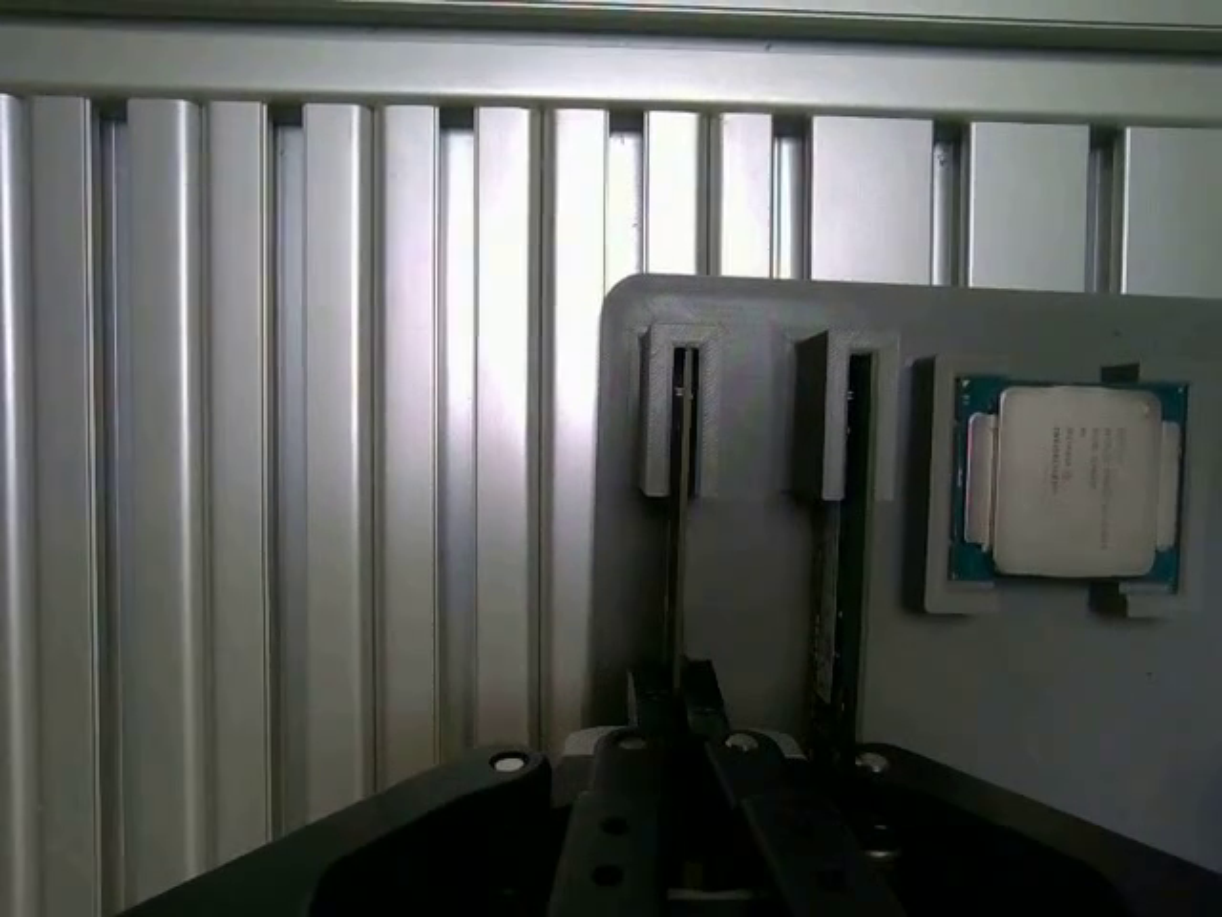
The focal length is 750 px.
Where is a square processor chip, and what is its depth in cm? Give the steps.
Position in the image: (1066, 469)
Endpoints: (956, 477), (1179, 485)
Apparent size = √((1179 − 956)² + (485 − 477)²) = 223 px
Actual size ≈ 5.2 cm
Distance from the camera = focal length × actual size / apparent size = 750 × 5.2 / 223 = 17.5 cm
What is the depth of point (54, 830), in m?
0.178
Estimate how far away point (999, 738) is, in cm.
18.0
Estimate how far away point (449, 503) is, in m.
0.182
